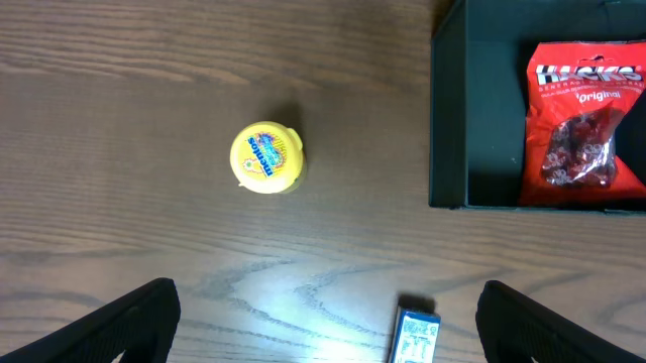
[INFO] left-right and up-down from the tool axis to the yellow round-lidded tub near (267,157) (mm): left: 43 and down: 22
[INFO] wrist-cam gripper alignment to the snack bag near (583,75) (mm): right: 241 and up: 29
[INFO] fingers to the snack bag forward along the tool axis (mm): 244
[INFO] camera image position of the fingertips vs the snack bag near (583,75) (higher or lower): lower
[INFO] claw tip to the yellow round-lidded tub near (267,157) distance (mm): 168
